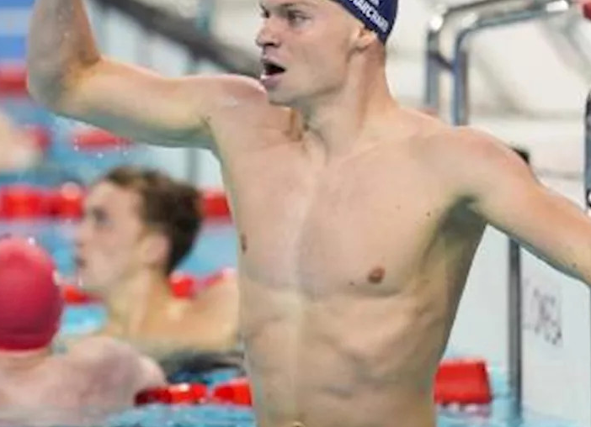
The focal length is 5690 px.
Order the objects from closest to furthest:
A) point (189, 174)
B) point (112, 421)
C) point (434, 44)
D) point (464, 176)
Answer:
point (464, 176) < point (112, 421) < point (434, 44) < point (189, 174)

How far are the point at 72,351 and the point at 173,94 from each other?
2.26m

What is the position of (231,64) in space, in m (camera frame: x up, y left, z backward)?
(0.50, 0.21, -18.84)

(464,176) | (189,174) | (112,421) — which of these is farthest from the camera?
(189,174)

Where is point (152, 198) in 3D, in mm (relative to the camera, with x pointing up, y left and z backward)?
(35, 338, -13453)

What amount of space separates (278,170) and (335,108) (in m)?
0.22

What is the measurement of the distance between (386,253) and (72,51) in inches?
30.5

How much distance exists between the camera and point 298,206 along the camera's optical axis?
9.77 metres

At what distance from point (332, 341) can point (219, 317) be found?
410 cm

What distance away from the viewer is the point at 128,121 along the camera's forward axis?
1015 centimetres

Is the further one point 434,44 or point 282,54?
point 434,44

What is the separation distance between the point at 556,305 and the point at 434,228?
10.0ft

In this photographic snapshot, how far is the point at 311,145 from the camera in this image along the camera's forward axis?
9.86 meters

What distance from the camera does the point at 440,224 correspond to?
9.60 metres

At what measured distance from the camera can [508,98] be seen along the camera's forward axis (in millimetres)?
16718

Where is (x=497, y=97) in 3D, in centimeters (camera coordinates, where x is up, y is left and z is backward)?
(35, -60, -1686)

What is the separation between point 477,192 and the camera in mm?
9468

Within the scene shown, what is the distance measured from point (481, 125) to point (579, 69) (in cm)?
36

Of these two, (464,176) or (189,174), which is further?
(189,174)

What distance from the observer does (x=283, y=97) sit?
31.3 feet

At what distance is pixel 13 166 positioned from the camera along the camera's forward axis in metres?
20.4

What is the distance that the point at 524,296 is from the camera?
1328cm

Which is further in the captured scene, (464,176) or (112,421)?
(112,421)
